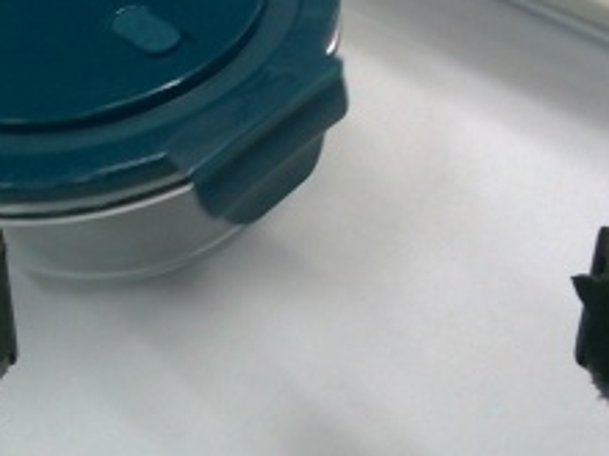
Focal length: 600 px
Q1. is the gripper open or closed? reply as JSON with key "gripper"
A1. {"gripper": "open"}

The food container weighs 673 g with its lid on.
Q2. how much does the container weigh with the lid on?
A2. 673 g

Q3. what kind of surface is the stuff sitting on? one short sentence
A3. It's sitting on a plain, smooth white surface.

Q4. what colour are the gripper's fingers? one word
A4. Black

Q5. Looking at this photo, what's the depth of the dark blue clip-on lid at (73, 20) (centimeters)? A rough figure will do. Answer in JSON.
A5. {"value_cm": 16}

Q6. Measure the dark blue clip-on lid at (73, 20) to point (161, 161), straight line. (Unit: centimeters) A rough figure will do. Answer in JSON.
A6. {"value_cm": 6}

